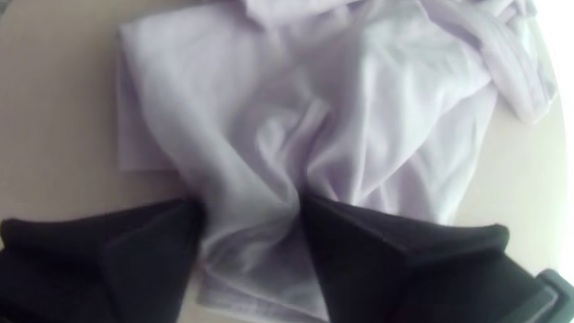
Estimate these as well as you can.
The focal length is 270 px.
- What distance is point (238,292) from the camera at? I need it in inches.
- 4.4 inches
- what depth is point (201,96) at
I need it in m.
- 0.110 metres
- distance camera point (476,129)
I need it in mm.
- 162 millimetres
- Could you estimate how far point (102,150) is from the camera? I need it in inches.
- 4.5 inches
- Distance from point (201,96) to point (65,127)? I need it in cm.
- 8.3 centimetres
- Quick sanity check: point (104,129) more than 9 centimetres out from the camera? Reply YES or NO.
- YES
